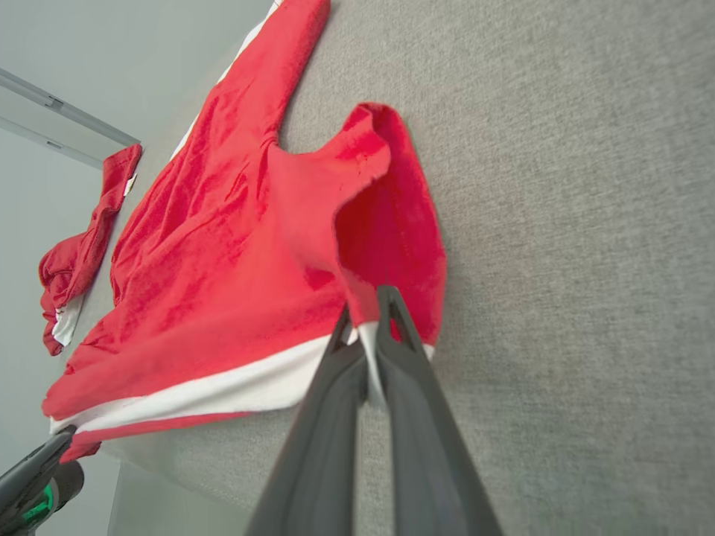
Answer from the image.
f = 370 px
1. Give an estimate of the distance between the spot at pixel 624,442 and the spot at pixel 503,420.
a: 3.3cm
b: 1.6cm
c: 0.8cm
d: 6.7cm
a
2. The spot at pixel 601,105 — depth?
a: 49.4cm
b: 5.7cm
c: 24.0cm
d: 11.7cm
d
3. Tell me the distance between the camera and the spot at pixel 624,442.
a: 5.3cm
b: 9.7cm
c: 17.7cm
b
